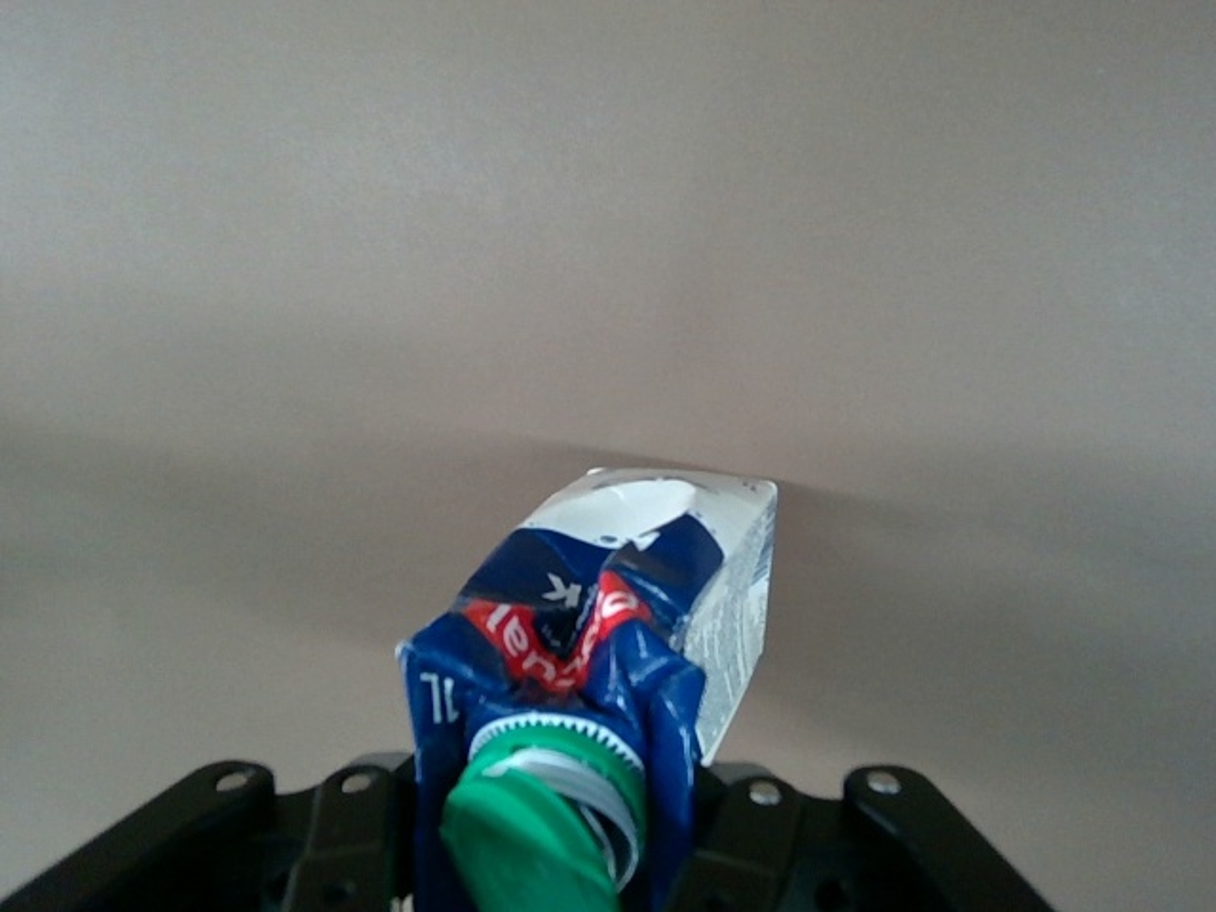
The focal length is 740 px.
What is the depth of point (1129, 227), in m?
0.263
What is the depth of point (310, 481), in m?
0.350
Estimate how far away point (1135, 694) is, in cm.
29.8
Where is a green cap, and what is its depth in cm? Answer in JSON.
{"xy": [542, 831], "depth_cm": 10.4}
